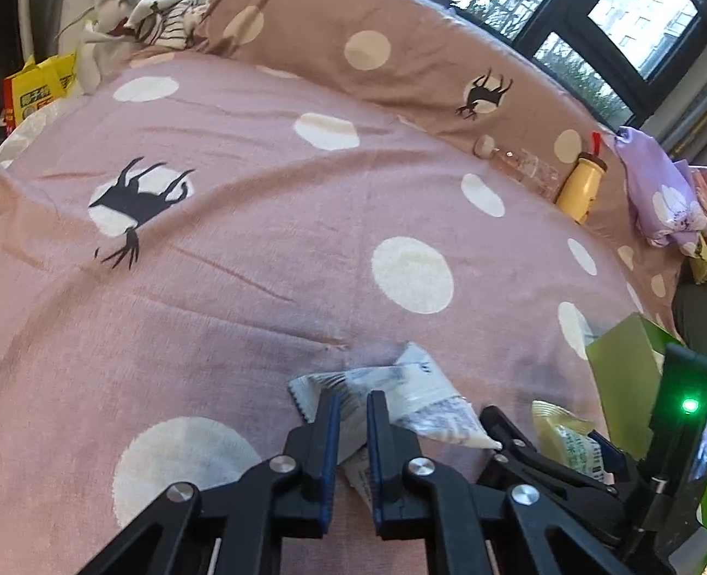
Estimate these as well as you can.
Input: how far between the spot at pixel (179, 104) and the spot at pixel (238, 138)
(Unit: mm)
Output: 83 millimetres.
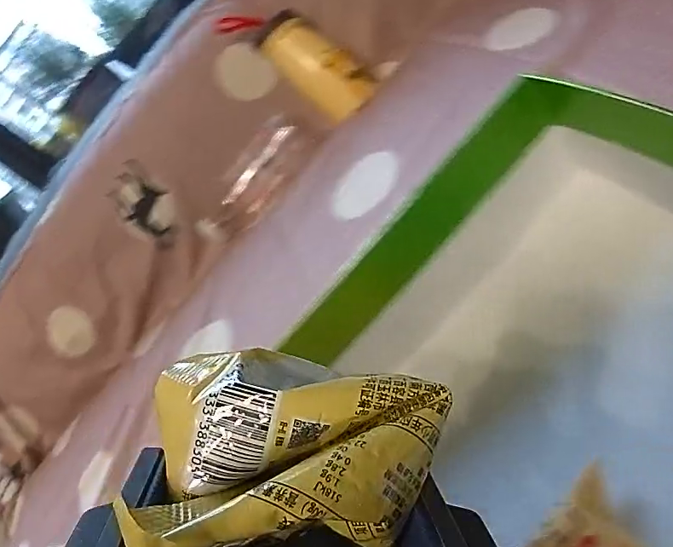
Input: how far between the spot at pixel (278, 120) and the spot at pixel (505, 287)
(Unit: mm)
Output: 378 millimetres.
